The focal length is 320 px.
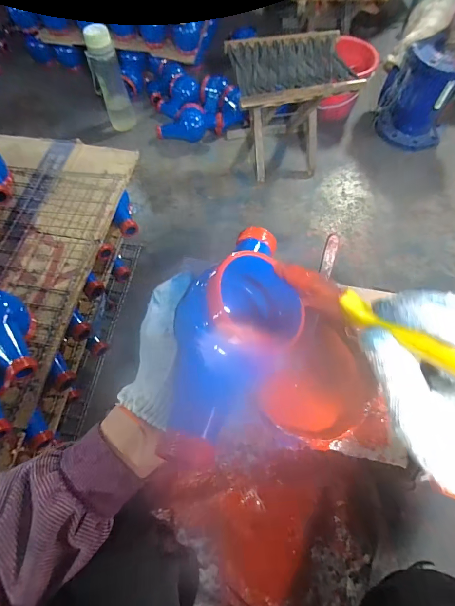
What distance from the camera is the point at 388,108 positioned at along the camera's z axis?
100.7cm

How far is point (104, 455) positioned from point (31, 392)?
0.367 m

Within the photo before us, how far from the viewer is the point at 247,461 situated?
2.117ft

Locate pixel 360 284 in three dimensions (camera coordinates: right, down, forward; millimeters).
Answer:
(338, -48, 823)

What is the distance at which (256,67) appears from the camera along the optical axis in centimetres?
79.0

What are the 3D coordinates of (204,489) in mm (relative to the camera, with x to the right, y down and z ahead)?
(-44, 364, 632)

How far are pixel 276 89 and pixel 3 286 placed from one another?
2.396ft

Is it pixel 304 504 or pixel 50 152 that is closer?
pixel 304 504

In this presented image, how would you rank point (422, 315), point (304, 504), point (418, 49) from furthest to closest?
point (418, 49)
point (304, 504)
point (422, 315)

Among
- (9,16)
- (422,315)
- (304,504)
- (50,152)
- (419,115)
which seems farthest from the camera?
(9,16)

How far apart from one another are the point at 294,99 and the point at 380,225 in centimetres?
40.8

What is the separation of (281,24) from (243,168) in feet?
2.596

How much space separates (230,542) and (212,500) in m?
0.075

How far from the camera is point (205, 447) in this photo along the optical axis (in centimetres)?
65.9

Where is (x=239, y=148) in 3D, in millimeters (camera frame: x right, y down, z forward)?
(40, -495, 1034)

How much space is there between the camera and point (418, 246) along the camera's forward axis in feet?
2.855

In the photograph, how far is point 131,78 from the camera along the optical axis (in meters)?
1.071

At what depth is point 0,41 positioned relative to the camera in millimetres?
1109

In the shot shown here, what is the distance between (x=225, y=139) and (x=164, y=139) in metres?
0.201

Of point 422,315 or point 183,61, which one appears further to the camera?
point 183,61

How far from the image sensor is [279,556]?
0.580 m

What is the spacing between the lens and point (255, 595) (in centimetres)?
55.9

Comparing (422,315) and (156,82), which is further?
(156,82)
